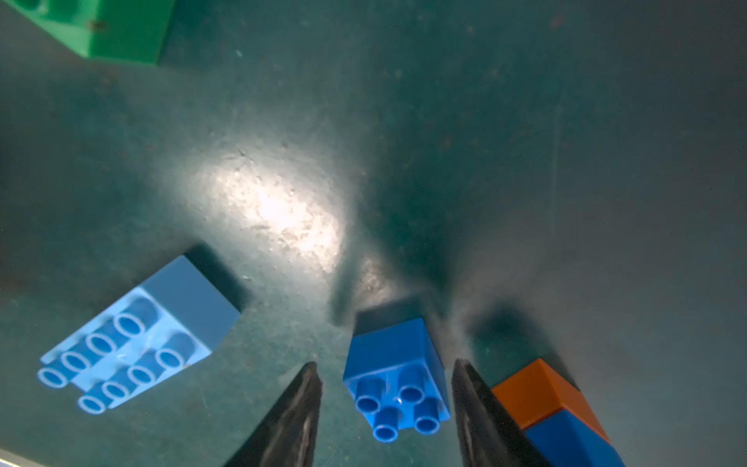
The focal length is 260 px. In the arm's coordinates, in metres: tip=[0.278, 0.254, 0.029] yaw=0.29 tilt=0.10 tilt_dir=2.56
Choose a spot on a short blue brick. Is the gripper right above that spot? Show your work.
Short blue brick: at (392, 378)
Where the gripper would land: (380, 378)
Error right in the picture ≈ 0.004 m
Error up in the picture ≈ 0.001 m
Picture right, in the arm's axes = (cos(yaw), sin(yaw)) = (cos(0.29), sin(0.29)) = (0.958, 0.286)
Picture up, in the arm's axes = (-sin(yaw), cos(yaw)) = (-0.286, 0.958)
Move = error right × picture right + error up × picture up = 0.004 × (0.958, 0.286) + 0.001 × (-0.286, 0.958) = (0.004, 0.002) m
Goal = tip + move = (0.278, 0.254) + (0.004, 0.002) = (0.282, 0.256) m
Distance to move = √(0.004² + 0.002²) = 0.004 m
Lined up (within 0.02 m)? 0.004 < 0.02, so yes
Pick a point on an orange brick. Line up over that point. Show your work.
Orange brick: at (535, 393)
Where the gripper would land: (380, 378)
Error right in the picture ≈ 0.061 m
Error up in the picture ≈ -0.013 m
Picture right, in the arm's axes = (cos(yaw), sin(yaw)) = (cos(0.29), sin(0.29)) = (0.958, 0.286)
Picture up, in the arm's axes = (-sin(yaw), cos(yaw)) = (-0.286, 0.958)
Move = error right × picture right + error up × picture up = 0.061 × (0.958, 0.286) + (-0.013) × (-0.286, 0.958) = (0.062, 0.005) m
Goal = tip + move = (0.278, 0.254) + (0.062, 0.005) = (0.340, 0.259) m
Distance to move = √(0.062² + 0.005²) = 0.062 m
Already lined up (within 0.02 m)? 0.062 ≥ 0.02, so no
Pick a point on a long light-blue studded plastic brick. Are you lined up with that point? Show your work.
Long light-blue studded plastic brick: at (162, 328)
Where the gripper would land: (380, 378)
Error right in the picture ≈ -0.078 m
Error up in the picture ≈ 0.018 m
Picture right, in the arm's axes = (cos(yaw), sin(yaw)) = (cos(0.29), sin(0.29)) = (0.958, 0.286)
Picture up, in the arm's axes = (-sin(yaw), cos(yaw)) = (-0.286, 0.958)
Move = error right × picture right + error up × picture up = -0.078 × (0.958, 0.286) + 0.018 × (-0.286, 0.958) = (-0.080, -0.005) m
Goal = tip + move = (0.278, 0.254) + (-0.080, -0.005) = (0.198, 0.249) m
Distance to move = √((-0.080)² + (-0.005)²) = 0.080 m
Lined up (within 0.02 m)? 0.080 ≥ 0.02, so no
